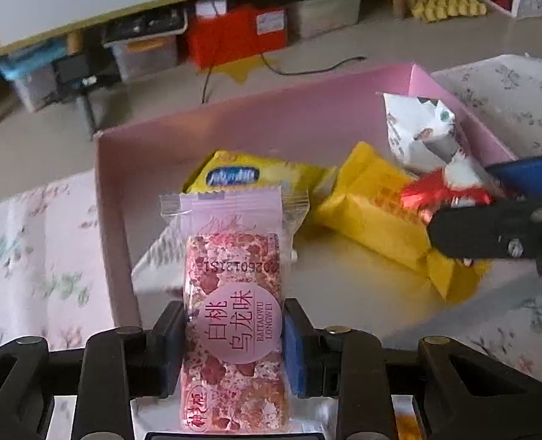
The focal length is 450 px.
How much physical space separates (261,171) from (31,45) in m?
0.858

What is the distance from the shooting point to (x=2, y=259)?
27.4cm

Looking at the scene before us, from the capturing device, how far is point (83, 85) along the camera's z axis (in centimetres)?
80.5

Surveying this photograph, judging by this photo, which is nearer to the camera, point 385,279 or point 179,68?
point 385,279

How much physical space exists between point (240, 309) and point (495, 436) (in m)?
0.090

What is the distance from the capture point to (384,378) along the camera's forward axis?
0.082 meters

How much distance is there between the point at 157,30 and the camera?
2.914ft

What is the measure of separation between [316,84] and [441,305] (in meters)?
0.178

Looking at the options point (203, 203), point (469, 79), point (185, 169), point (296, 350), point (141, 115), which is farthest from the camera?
point (141, 115)

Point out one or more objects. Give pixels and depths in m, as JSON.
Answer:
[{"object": "pink snack bar", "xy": [234, 323], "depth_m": 0.135}]

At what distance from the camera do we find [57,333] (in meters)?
0.242

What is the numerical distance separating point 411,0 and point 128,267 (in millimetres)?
1237

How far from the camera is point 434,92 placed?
322mm

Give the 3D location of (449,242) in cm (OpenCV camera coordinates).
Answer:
(5.5, 0.7, 13.4)

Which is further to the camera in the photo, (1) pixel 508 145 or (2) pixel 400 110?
(1) pixel 508 145

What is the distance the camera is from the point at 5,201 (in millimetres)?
308

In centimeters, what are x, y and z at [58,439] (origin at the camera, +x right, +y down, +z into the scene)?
(-10.8, 11.6, 19.8)

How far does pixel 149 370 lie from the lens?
9.7 cm
